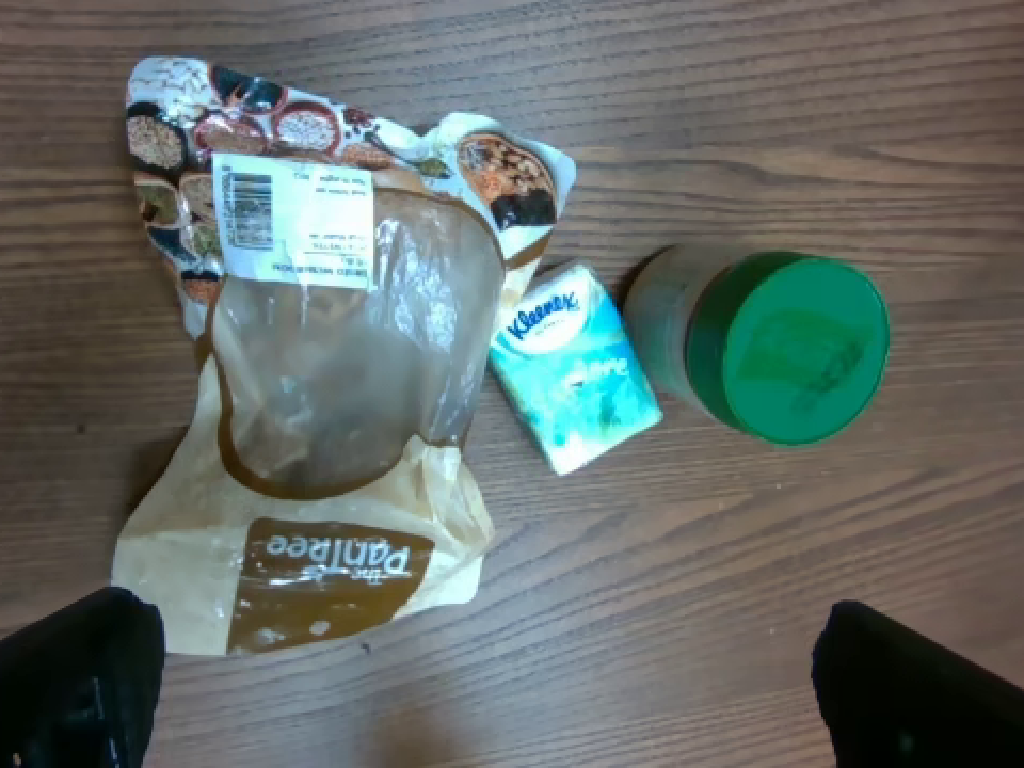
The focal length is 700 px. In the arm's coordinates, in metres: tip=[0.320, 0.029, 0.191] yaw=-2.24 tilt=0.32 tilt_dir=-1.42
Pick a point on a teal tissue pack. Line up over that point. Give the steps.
Teal tissue pack: pixel (562, 359)
Going straight down, the gripper lands at: (381, 381)
Error right in the image ≈ 0.072 m
Error up in the image ≈ 0.004 m
Image right, in the arm's axes = (cos(yaw), sin(yaw)) = (cos(-2.24), sin(-2.24)) = (-0.620, -0.784)
Image up, in the arm's axes = (-sin(yaw), cos(yaw)) = (0.784, -0.620)
Move = error right · image right + error up · image up = 0.072 · (-0.620, -0.784) + 0.004 · (0.784, -0.620) = (-0.042, -0.059) m
New position = tip + move = (0.320, 0.029) + (-0.042, -0.059) = (0.278, -0.030) m
Distance to move = √((-0.042)² + (-0.059)²) = 0.072 m
Lined up to begin with (within 0.02 m)? 0.072 ≥ 0.02, so no
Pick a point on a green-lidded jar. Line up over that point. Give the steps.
Green-lidded jar: pixel (758, 327)
Going straight down, the gripper lands at: (381, 381)
Error right in the image ≈ 0.121 m
Error up in the image ≈ 0.024 m
Image right, in the arm's axes = (cos(yaw), sin(yaw)) = (cos(-2.24), sin(-2.24)) = (-0.620, -0.784)
Image up, in the arm's axes = (-sin(yaw), cos(yaw)) = (0.784, -0.620)
Move = error right · image right + error up · image up = 0.121 · (-0.620, -0.784) + 0.024 · (0.784, -0.620) = (-0.056, -0.110) m
New position = tip + move = (0.320, 0.029) + (-0.056, -0.110) = (0.264, -0.081) m
Distance to move = √((-0.056)² + (-0.110)²) = 0.123 m
Lined up to begin with (within 0.02 m)? 0.123 ≥ 0.02, so no
